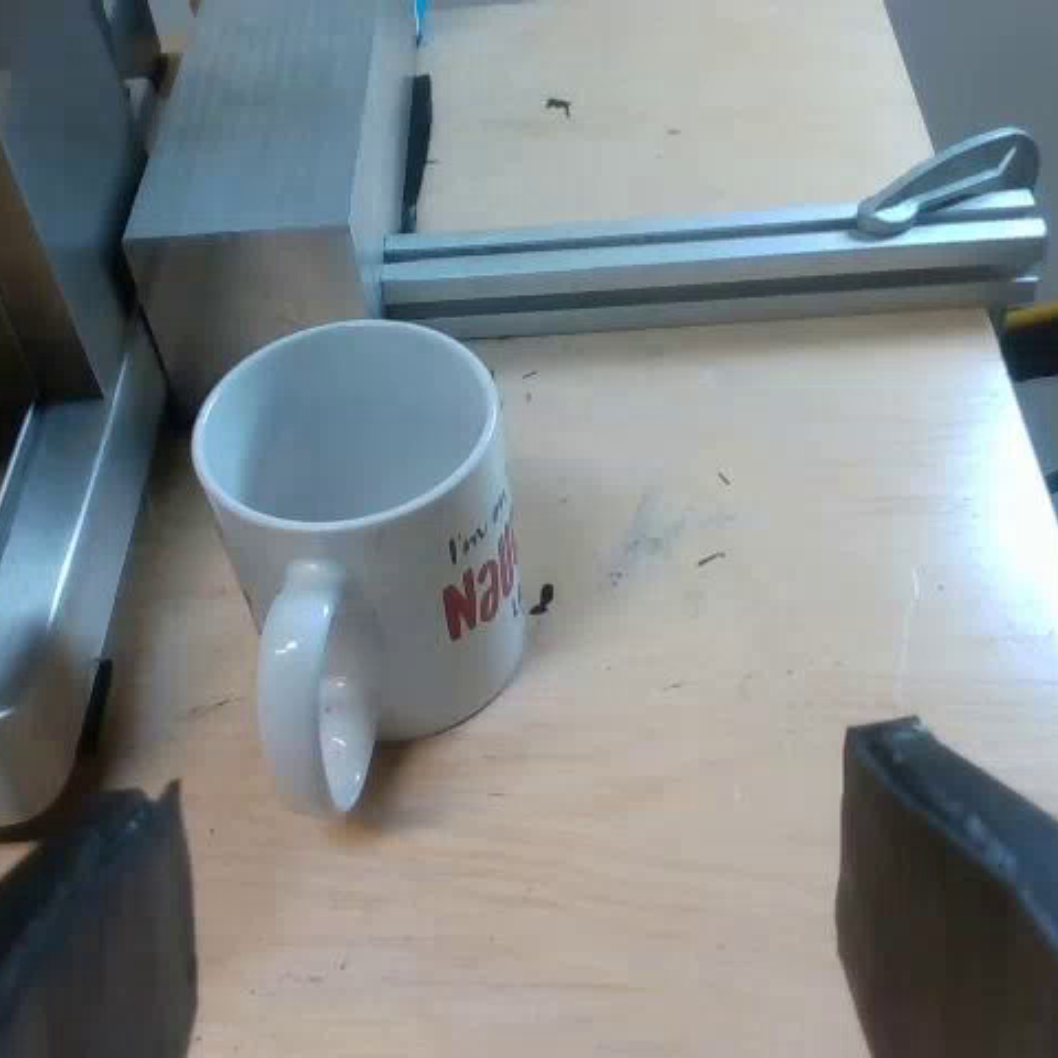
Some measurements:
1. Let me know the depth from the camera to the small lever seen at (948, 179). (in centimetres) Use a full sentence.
The distance from the camera to the small lever seen at (948, 179) is 48.5 centimetres.
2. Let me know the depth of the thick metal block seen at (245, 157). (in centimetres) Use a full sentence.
The distance from the camera to the thick metal block seen at (245, 157) is 47.1 centimetres.
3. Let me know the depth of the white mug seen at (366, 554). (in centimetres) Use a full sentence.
The distance from the camera to the white mug seen at (366, 554) is 33.3 centimetres.
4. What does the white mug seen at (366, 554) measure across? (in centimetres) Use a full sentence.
The white mug seen at (366, 554) is approximately 7.3 centimetres in width.
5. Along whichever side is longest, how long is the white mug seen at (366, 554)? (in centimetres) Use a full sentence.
Lengthwise, the white mug seen at (366, 554) comes in at around 12.1 centimetres.
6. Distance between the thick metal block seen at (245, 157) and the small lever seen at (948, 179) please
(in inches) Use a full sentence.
The distance from the thick metal block seen at (245, 157) to the small lever seen at (948, 179) is 9.8 inches.
